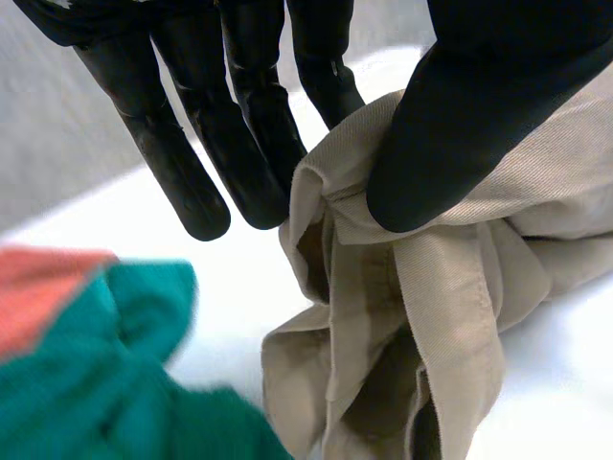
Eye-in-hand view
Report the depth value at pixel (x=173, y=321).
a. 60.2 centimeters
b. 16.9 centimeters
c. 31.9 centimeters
c
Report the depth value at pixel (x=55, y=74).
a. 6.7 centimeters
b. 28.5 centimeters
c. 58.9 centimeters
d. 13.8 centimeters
c
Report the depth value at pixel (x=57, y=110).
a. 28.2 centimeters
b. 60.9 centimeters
b
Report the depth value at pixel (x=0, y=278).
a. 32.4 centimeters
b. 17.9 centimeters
a
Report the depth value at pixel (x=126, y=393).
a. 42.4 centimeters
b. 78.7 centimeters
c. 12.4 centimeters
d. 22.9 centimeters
d
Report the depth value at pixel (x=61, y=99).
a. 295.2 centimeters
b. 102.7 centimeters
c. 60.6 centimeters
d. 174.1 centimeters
c
